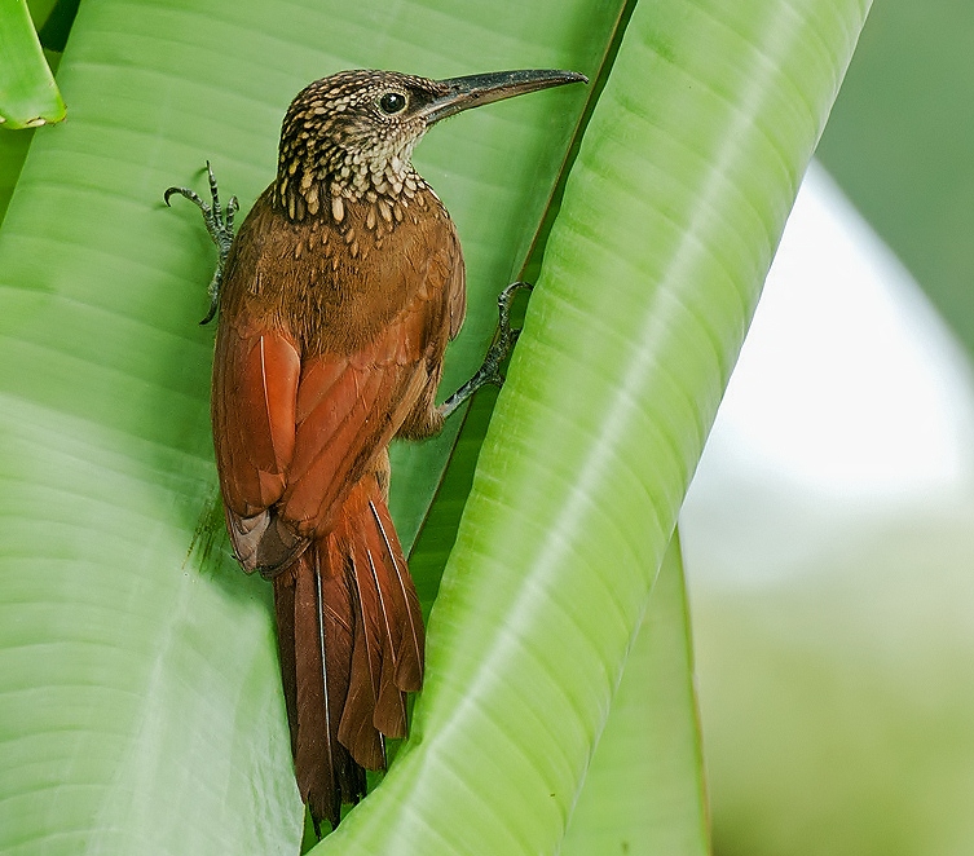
point column 73, row 466 / the bird @ column 340, row 396 distance (millimetres): 72
estimated 3D distance, point column 35, row 441 to point column 477, row 173 (millimetres): 140
the bird distance to camera (millimetres): 479
point column 73, row 466 range from camera (millimetres): 459
depth to point column 477, row 173 (millimetres): 496
depth to point column 35, row 441 (millimetres): 457
point column 9, row 388 z-depth (millimetres): 468
